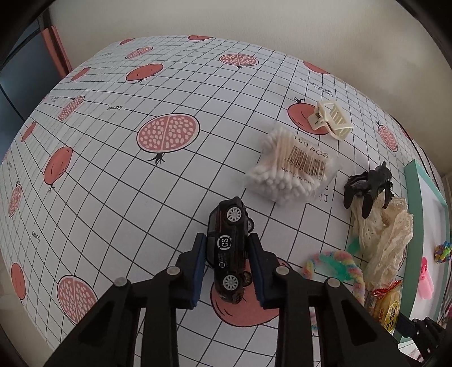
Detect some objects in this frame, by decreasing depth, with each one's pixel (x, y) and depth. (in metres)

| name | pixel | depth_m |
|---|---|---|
| beige plastic hair clip | [329, 114] | 0.169 |
| cotton swab pack | [290, 166] | 0.123 |

